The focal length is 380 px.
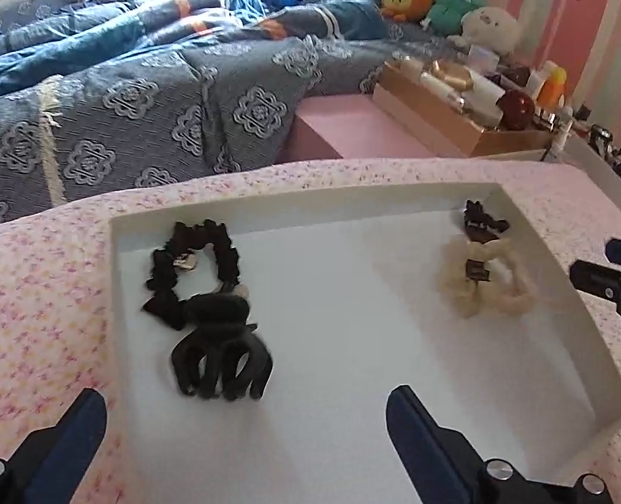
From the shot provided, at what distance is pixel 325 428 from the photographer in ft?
0.595

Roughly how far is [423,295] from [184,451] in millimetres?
182

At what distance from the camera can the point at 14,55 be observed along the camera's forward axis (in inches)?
30.50

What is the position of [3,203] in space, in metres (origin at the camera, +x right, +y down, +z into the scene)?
(-0.443, -0.086, 0.420)

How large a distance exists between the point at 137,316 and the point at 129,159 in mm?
404

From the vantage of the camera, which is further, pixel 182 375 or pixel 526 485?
pixel 182 375

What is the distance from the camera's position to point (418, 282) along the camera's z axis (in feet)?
0.855

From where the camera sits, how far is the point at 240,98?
53.9 centimetres

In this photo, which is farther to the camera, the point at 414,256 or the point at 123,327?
the point at 414,256

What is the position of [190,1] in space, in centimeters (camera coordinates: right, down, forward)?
(-32.3, -78.3, 93.5)

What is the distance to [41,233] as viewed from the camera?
0.227 meters

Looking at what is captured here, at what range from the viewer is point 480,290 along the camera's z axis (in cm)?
24.1

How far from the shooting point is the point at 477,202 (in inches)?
12.01

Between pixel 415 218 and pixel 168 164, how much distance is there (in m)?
0.417

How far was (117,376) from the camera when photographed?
0.474ft

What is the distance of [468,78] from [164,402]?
0.650m

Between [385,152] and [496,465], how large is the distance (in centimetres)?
50.8

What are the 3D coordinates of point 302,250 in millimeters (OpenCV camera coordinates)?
(-5, -1, 257)

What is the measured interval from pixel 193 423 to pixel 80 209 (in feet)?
0.618

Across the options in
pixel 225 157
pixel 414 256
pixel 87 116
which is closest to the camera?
pixel 414 256

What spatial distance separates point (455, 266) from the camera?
0.846 feet

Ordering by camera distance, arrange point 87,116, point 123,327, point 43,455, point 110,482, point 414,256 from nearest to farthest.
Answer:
point 43,455 < point 110,482 < point 123,327 < point 414,256 < point 87,116

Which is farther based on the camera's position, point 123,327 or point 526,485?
point 123,327
